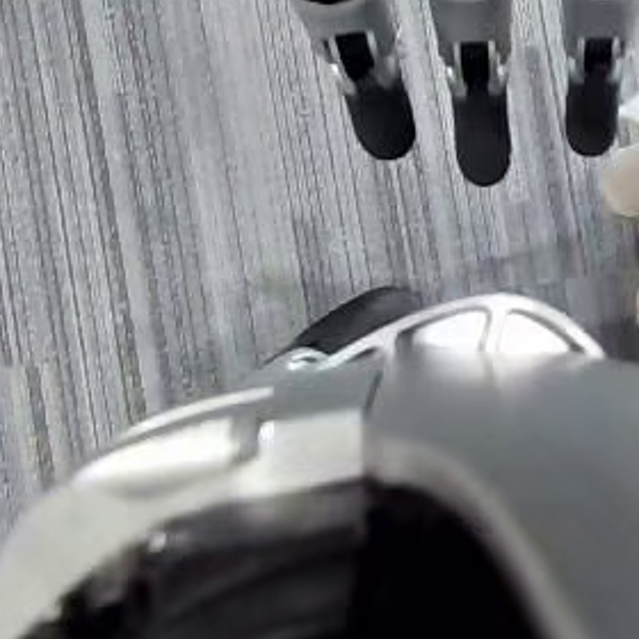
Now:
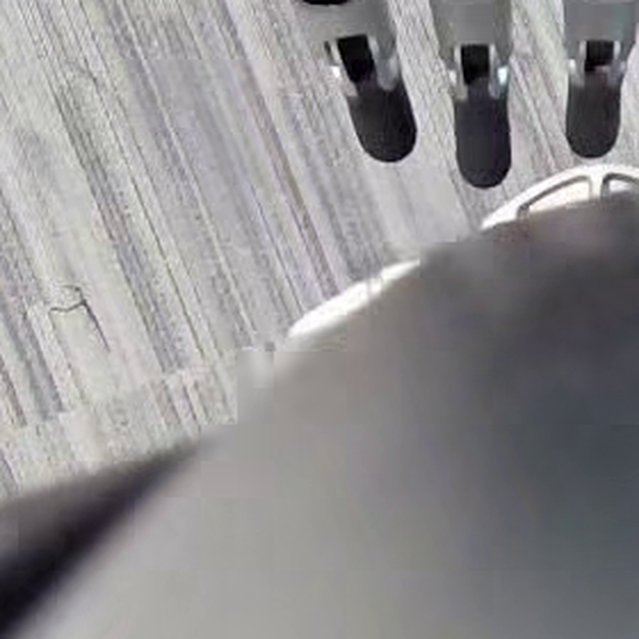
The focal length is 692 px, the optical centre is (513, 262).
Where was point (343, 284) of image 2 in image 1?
[141, 317]
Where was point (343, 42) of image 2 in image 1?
on the gripper
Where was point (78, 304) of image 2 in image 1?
out of view
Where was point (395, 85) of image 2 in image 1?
on the gripper
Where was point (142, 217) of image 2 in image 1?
out of view
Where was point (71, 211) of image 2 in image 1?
out of view
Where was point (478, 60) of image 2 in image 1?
on the gripper
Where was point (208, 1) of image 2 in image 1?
out of view
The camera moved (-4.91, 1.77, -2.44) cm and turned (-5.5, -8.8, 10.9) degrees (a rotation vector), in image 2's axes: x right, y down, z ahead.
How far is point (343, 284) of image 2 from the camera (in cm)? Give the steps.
Same point in image 1: (141, 317)
Lens distortion: small
Without the rotation = (141, 317) rotated by (5.5, 8.8, -10.9) degrees = (279, 304)
Shift in x = 279 − 343 = -64 px
Pixels from centre = 279 − 513 = -234 px
Depth = (focal length × move right − pixels from centre × move ahead) / shift = (692 × (-4.91) − (-234) × (-2.44)) / (-64) = (-3397.72 − 570.96) / (-64) = -3968.68 / (-64) = 62.0 cm
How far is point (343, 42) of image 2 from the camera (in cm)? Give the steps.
Same point in image 1: it moves with the camera, so can't triangulate
Depth ≈ 14.3 cm
